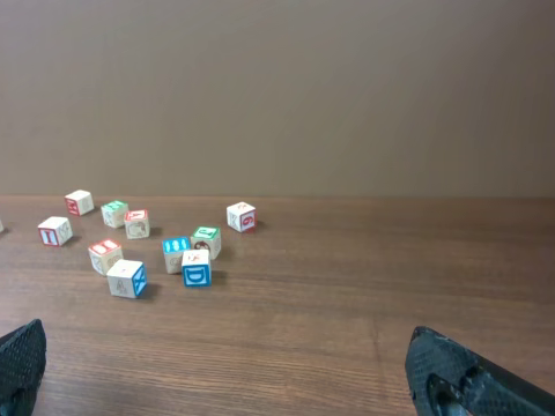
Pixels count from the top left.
Hey, how wide's the blue-faced cube seen at (195, 260)? No need to be exact.
Answer:
About 32 millimetres
How far from the blue-faced cube seen at (195, 260) is the red-faced cube seen at (105, 252)? No need to be exact.
Answer:
About 111 millimetres
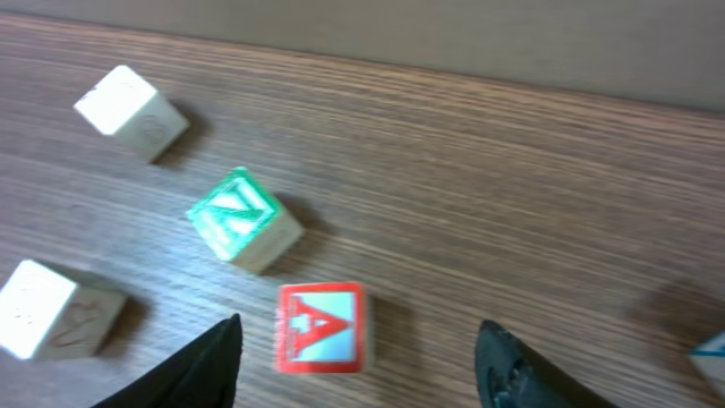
Hey, how wide's the green-faced cube seen at (247, 227)? No need to be exact.
Answer:
About 40 millimetres
How far from the green-faced cube seen at (247, 227) is the cat cube seen at (323, 340)? No need to be exact.
Answer:
About 52 millimetres
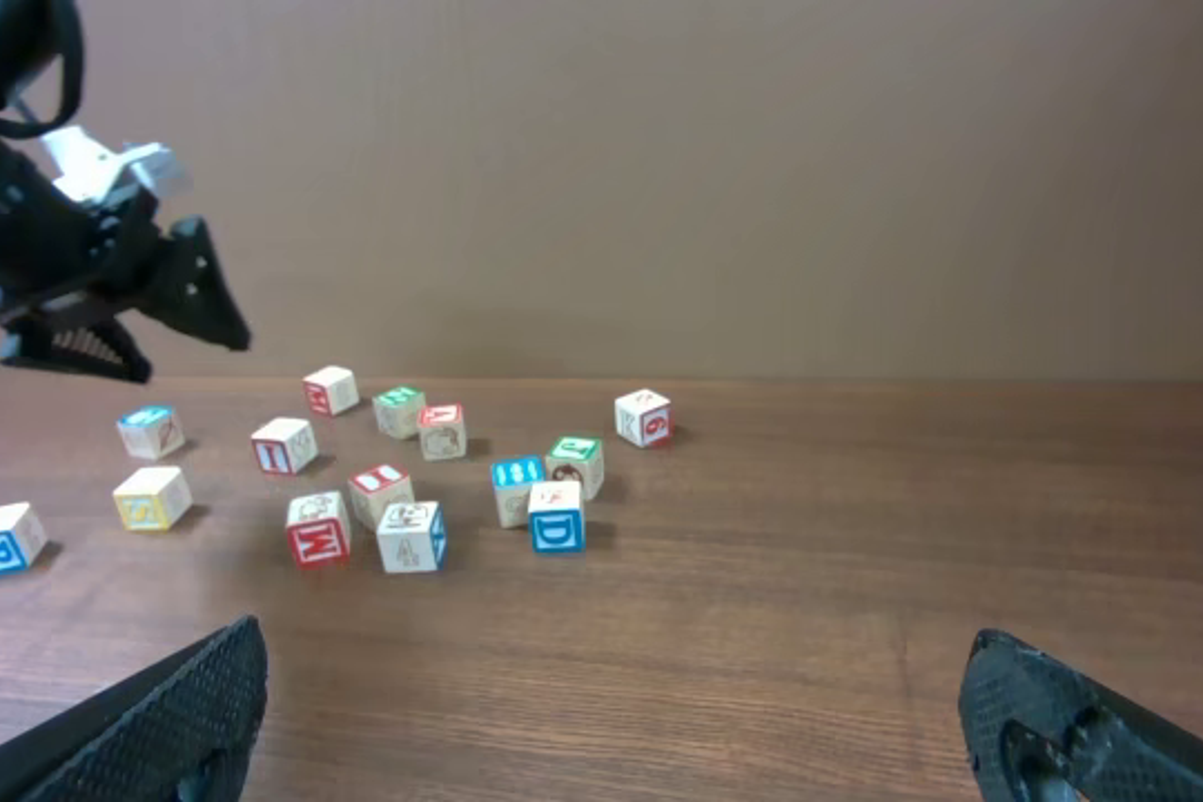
Hey, how wide's the red-faced cube seen at (317, 524)? No need to be exact.
Answer:
About 33 millimetres
How far from the blue-faced cube seen at (1, 542) is the red-faced cube seen at (317, 524)? No need to be exact.
Answer:
About 198 millimetres
